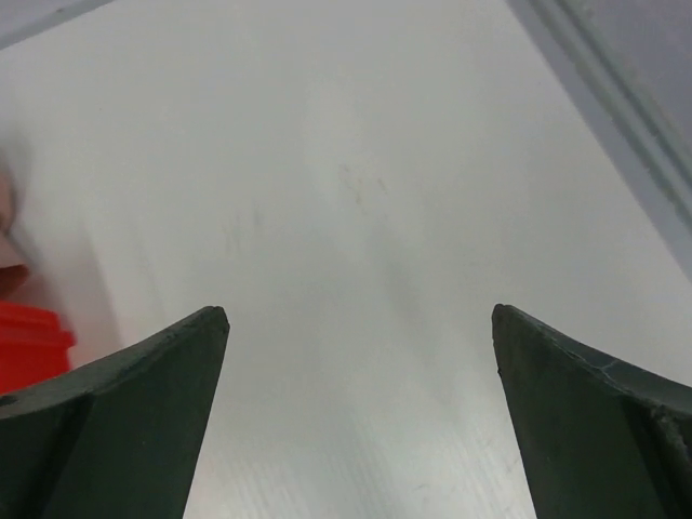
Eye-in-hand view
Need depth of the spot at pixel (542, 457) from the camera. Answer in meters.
Roughly 0.107m.
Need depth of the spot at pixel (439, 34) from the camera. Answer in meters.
Roughly 0.363m.
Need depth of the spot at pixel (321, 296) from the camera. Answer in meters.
Roughly 0.318m.
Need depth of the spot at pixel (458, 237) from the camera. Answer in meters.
Roughly 0.319m.
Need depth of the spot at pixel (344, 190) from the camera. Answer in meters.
Roughly 0.336m.
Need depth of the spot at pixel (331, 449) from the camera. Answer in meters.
Roughly 0.292m.
